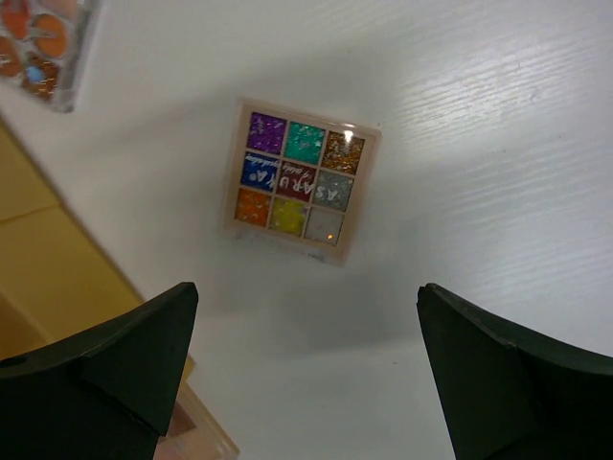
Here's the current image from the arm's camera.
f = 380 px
[INFO] fingertip-to-square glitter palette near 299,172 lateral offset: Left by 4 millimetres
[INFO] fingertip plane to the square glitter palette near 299,172: 67 millimetres
